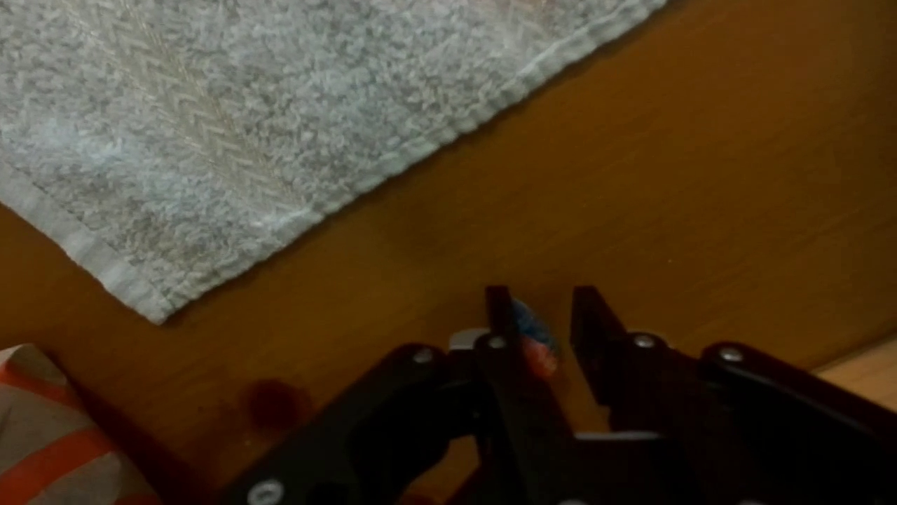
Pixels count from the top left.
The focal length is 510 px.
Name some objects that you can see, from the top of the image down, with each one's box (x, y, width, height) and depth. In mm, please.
- white towel: [0, 0, 664, 323]; 150 mm
- orange striped paper bag: [0, 344, 160, 161]; 162 mm

